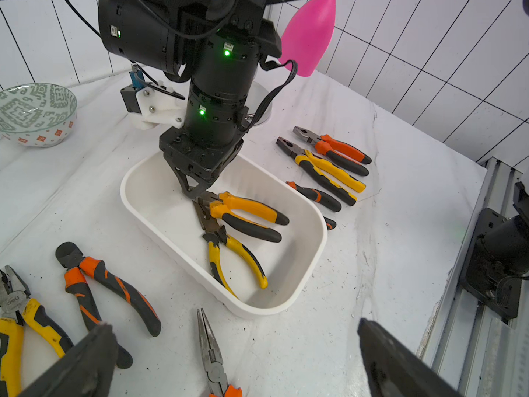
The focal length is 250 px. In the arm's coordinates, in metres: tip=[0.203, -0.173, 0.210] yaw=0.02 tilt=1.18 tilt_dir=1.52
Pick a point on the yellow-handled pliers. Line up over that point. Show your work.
Yellow-handled pliers: at (23, 309)
Spot straight below the gripper: (199, 383)
Offset right in the picture ≈ -0.180 m
Offset up in the picture ≈ 0.054 m
Picture right, in the arm's axes = (cos(yaw), sin(yaw)) = (cos(0.02), sin(0.02)) = (1.000, 0.020)
Picture up, in the arm's axes = (-sin(yaw), cos(yaw)) = (-0.020, 1.000)
Move = offset right × picture right + offset up × picture up = -0.180 × (1.000, 0.020) + 0.054 × (-0.020, 1.000) = (-0.181, 0.050) m
Target = tip + move = (0.203, -0.173) + (-0.181, 0.050) = (0.022, -0.123) m
Length of the move = √((-0.181)² + 0.050²) = 0.188 m
Lined up already (within 0.02 m)? 0.188 ≥ 0.02, so no
